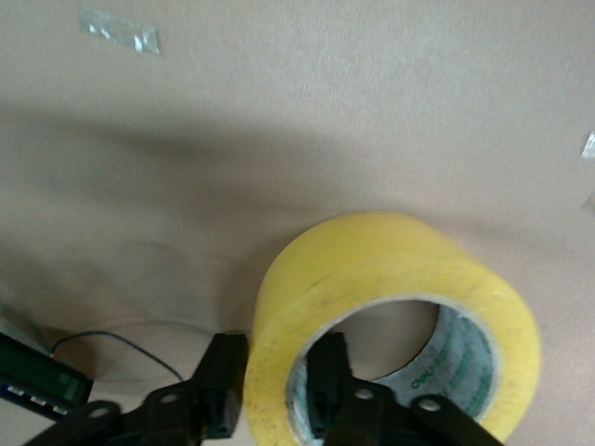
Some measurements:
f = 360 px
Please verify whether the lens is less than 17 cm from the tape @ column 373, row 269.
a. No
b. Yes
b
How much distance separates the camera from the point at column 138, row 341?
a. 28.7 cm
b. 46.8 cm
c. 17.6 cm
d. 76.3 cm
c
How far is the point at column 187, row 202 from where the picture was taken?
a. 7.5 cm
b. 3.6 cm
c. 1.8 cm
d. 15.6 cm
d
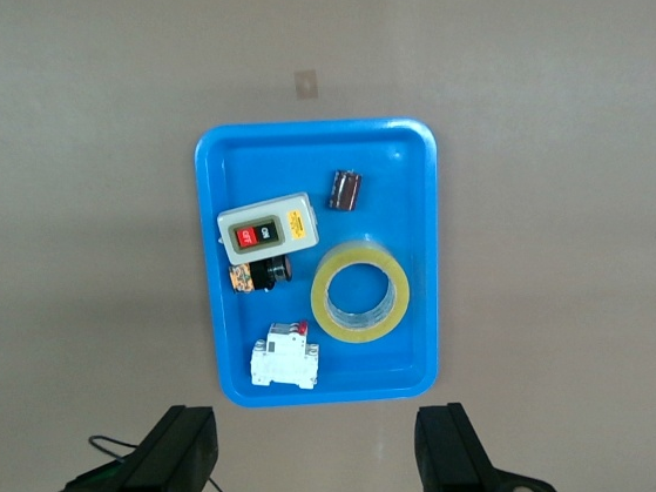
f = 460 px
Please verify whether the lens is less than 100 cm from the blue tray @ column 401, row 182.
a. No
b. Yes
b
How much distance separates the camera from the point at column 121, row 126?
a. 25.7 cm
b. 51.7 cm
b
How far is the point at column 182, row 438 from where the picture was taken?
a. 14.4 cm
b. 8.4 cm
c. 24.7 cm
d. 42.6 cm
a
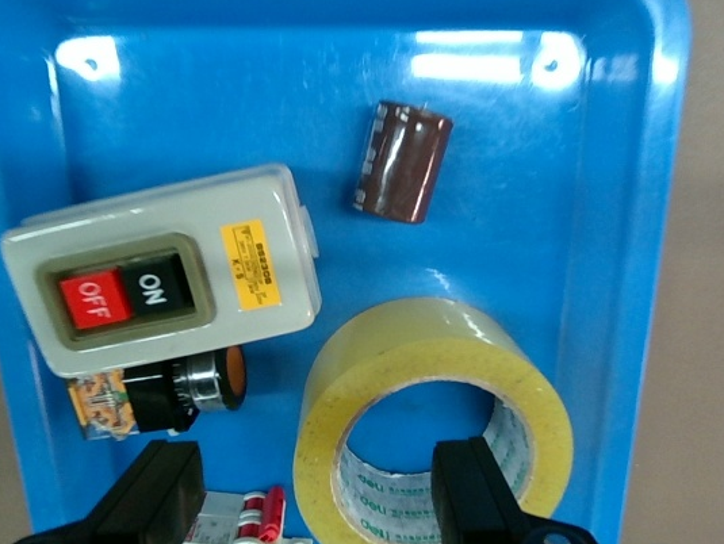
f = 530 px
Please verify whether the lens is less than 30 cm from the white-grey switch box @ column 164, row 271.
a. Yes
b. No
a
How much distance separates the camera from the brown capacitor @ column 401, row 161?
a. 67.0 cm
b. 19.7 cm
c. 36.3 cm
b
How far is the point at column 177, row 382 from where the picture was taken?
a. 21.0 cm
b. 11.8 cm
a
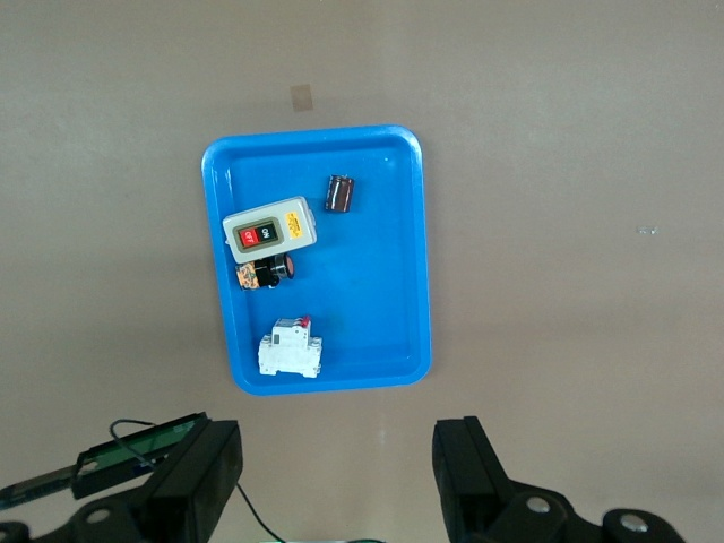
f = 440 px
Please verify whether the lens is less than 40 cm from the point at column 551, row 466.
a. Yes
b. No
b
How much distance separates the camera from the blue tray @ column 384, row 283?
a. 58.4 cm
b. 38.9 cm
a
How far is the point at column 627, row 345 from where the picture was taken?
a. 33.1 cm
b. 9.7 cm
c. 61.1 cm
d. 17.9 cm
c
